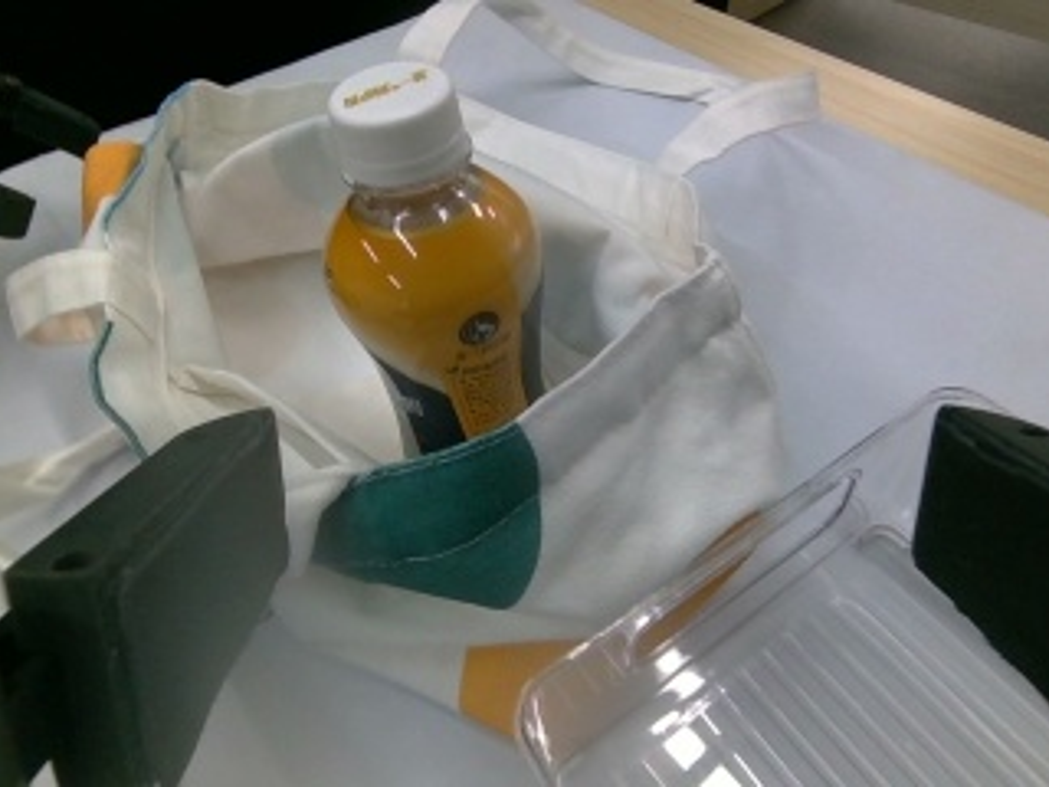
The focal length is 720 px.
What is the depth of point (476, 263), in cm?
17.6
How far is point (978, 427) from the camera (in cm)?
8.5
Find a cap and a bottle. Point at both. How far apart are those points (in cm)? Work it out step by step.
Cap: pixel (391, 106), depth ~ 15.6 cm
Bottle: pixel (434, 270), depth ~ 17.3 cm
Gap across the image ~ 3.4 cm
Depth gap = 17.3 - 15.6 = 1.7 cm
Total distance = sqrt(gap across the image**2 + depth gap**2) = sqrt(3.4**2 + 1.7**2) = 3.8 cm
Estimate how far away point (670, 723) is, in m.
0.225
